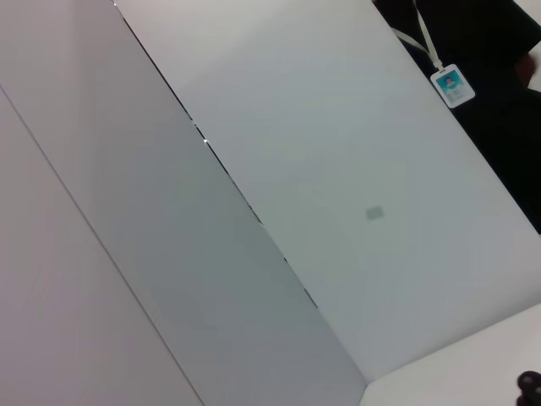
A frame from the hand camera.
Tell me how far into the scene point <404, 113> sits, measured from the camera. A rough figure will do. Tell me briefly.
The camera is 91 cm from point <404, 113>.
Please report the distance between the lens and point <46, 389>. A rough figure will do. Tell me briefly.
Looks like 49 cm.
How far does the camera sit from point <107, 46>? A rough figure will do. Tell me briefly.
It's roughly 94 cm from the lens.
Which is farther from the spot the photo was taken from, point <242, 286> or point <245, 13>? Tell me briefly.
That would be point <245, 13>.
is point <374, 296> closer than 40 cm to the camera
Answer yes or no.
No
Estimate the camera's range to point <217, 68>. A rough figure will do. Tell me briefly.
Roughly 101 cm from the viewpoint.
